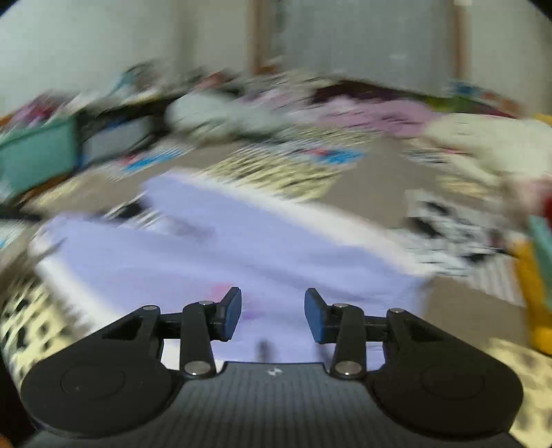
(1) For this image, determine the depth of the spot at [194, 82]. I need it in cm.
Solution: 180.7 cm
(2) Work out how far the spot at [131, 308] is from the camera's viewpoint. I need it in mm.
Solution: 222 mm
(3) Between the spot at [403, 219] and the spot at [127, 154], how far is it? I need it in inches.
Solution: 33.9 in
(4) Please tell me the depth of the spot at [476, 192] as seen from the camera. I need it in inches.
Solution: 19.1 in
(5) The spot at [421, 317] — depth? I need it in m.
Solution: 0.213 m
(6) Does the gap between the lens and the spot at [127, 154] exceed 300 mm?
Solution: yes
